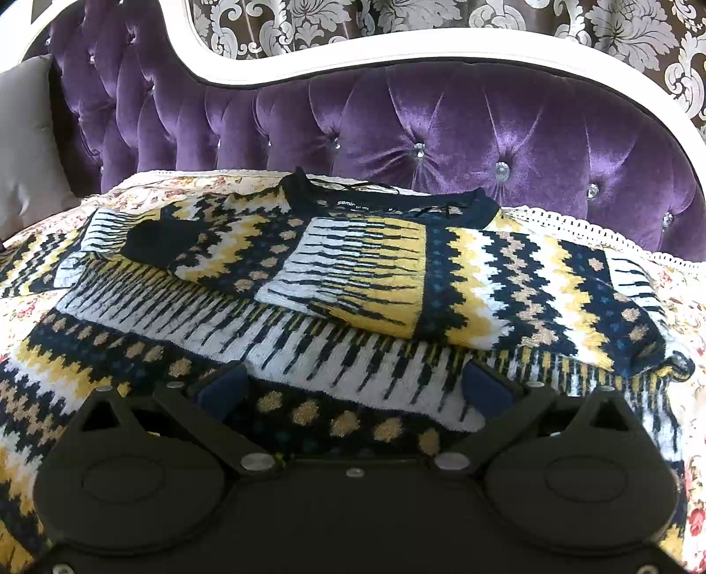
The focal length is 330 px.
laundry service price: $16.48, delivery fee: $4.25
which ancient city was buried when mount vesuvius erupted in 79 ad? pompeii was buried by the eruption.
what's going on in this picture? a patterned knit top lies on a floral bedspread in front of a tufted headboard, with a black two-fingered gripper in the foreground.
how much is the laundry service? $16.48
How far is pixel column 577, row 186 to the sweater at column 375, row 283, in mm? 228 millimeters
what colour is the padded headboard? purple
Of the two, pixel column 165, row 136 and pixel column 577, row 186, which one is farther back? pixel column 165, row 136
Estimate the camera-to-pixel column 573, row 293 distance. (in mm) 166 millimeters
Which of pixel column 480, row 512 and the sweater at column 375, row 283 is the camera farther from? the sweater at column 375, row 283
